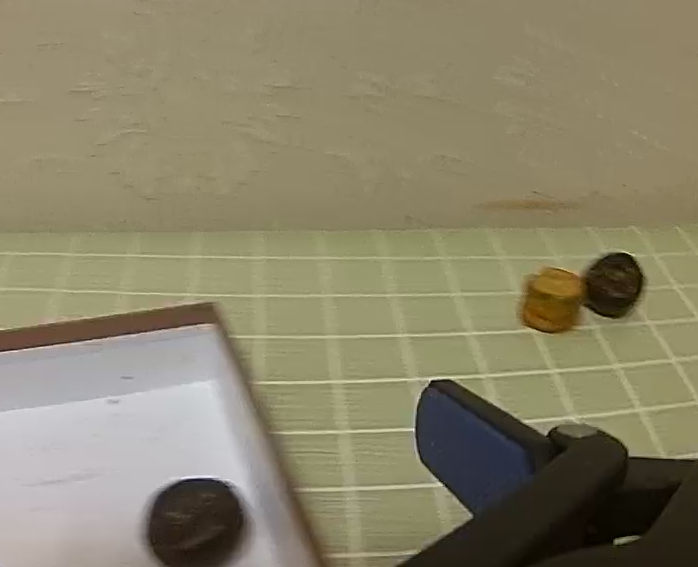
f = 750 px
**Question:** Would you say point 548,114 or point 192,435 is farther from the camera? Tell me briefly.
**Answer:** Point 548,114, I'd say.

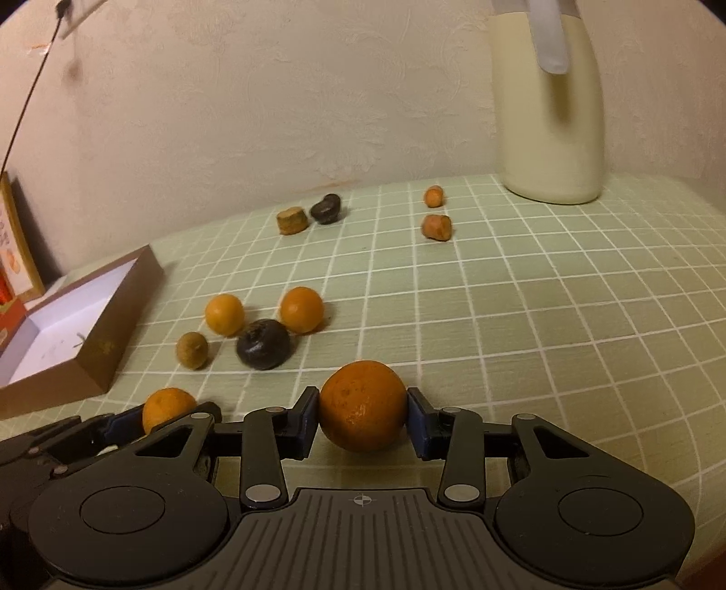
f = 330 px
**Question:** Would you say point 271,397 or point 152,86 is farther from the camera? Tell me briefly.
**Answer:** Point 152,86, I'd say.

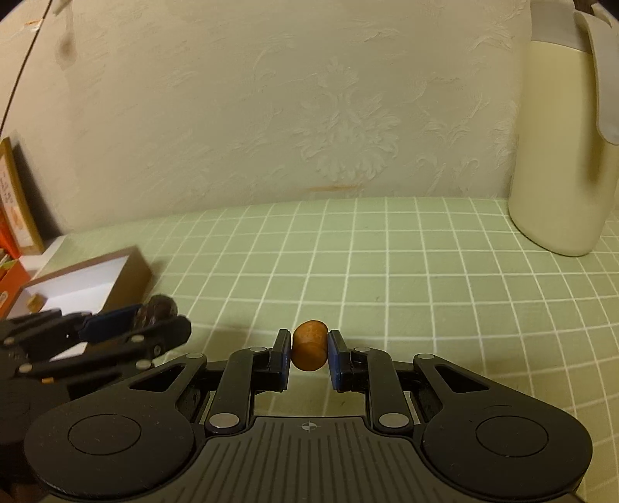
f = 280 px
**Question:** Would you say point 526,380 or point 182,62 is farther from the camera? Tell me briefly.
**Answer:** Point 182,62, I'd say.

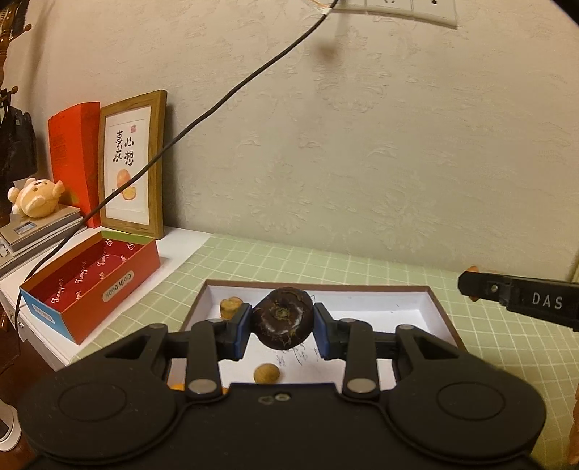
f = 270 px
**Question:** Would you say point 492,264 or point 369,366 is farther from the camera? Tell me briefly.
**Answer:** Point 492,264, I'd say.

